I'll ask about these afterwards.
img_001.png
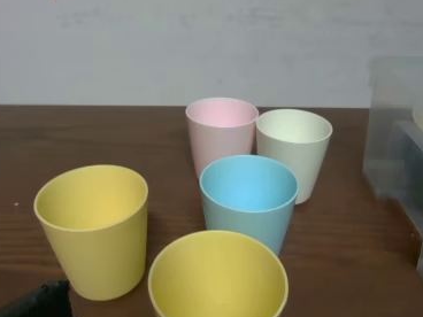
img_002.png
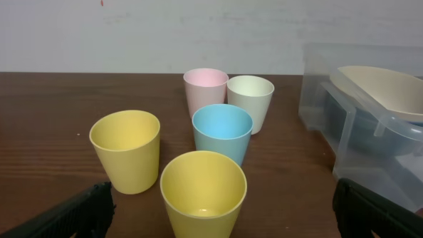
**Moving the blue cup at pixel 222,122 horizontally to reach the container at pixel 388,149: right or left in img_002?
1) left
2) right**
2) right

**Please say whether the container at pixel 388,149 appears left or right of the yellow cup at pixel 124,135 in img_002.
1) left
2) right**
2) right

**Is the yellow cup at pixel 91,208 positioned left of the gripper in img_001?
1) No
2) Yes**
2) Yes

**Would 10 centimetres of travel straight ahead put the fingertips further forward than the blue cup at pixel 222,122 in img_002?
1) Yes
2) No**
2) No

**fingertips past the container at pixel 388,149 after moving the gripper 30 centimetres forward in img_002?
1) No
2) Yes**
2) Yes

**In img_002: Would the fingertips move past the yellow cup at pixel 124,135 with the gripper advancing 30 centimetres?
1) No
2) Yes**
2) Yes

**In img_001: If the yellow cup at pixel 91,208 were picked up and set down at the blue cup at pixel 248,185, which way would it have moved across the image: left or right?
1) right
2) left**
1) right

